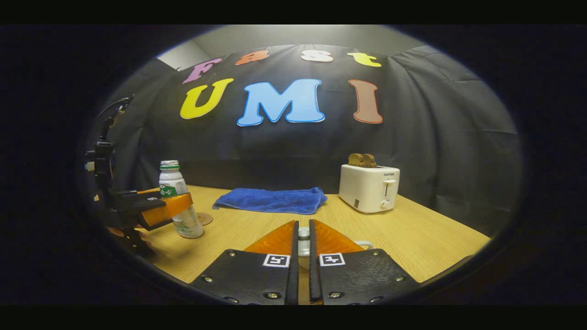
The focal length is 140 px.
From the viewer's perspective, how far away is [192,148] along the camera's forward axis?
554 mm

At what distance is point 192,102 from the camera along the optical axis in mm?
471

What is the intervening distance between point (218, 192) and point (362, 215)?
1.841 ft

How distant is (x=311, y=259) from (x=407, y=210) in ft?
1.54

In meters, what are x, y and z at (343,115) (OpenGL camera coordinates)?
(0.202, 0.279, -0.488)

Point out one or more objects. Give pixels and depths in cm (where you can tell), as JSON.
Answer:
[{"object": "teapot lid", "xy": [303, 234], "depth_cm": 11.7}, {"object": "table", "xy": [412, 233]}, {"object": "coaster", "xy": [203, 218], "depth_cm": 29.1}, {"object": "toaster", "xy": [368, 188], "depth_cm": 33.5}, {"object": "towel", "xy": [273, 200], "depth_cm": 41.6}]

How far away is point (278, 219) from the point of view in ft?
1.12

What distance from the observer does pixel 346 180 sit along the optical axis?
45.3 cm

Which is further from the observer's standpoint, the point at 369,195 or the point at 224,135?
the point at 224,135

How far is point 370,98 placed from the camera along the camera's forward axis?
0.46 meters

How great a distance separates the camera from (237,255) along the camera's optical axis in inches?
2.63

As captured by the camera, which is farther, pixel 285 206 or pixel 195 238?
pixel 285 206

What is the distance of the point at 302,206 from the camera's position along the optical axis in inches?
15.94

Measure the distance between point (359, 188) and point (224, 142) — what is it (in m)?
0.56

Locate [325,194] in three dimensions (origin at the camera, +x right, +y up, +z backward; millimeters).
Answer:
(133, -85, -564)

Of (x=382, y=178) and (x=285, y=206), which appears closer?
(x=382, y=178)

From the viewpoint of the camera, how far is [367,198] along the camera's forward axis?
0.34 metres

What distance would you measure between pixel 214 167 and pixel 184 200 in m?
0.47
